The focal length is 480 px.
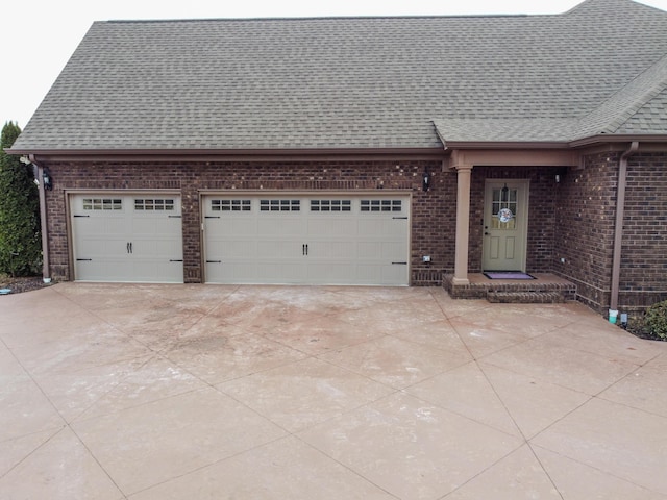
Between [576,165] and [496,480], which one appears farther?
[576,165]

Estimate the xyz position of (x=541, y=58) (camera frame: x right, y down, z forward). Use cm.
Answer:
(484, -445, 1115)

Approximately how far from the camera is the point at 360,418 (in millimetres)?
4254

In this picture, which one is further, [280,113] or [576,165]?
[280,113]

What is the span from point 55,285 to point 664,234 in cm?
1150

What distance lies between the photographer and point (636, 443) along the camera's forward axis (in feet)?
12.6

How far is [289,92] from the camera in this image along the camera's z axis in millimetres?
10930

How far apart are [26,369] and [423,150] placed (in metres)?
7.29

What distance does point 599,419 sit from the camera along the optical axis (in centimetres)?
425

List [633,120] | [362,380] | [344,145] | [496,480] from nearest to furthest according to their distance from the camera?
[496,480] → [362,380] → [633,120] → [344,145]

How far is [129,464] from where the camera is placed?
354 centimetres

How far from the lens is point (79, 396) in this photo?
4719 millimetres

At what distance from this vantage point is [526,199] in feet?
32.6

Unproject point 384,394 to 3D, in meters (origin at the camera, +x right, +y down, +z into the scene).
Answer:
(0.50, 1.43, 4.76)

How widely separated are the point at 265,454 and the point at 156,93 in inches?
384

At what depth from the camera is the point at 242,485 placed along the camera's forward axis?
10.8 ft

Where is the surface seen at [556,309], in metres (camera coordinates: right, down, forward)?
(3.77, 1.02, 8.12)

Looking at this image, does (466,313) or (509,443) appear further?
(466,313)

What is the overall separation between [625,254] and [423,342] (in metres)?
3.90

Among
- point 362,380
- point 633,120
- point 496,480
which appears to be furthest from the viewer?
point 633,120

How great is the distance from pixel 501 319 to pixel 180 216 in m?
6.77

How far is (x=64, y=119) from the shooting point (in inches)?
413

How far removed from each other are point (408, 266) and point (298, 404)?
5.95 metres
